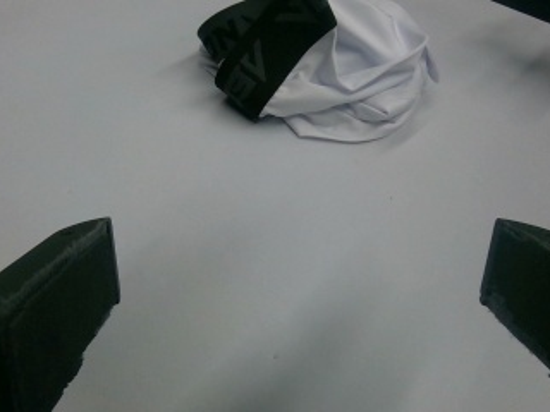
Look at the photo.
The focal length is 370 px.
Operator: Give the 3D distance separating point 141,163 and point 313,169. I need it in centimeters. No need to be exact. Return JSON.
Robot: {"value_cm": 10}
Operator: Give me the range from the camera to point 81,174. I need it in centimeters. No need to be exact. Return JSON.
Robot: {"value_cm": 19}
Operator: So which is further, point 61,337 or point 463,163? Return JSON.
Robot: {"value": "point 463,163"}
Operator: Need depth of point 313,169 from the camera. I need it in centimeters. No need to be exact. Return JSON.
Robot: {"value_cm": 22}
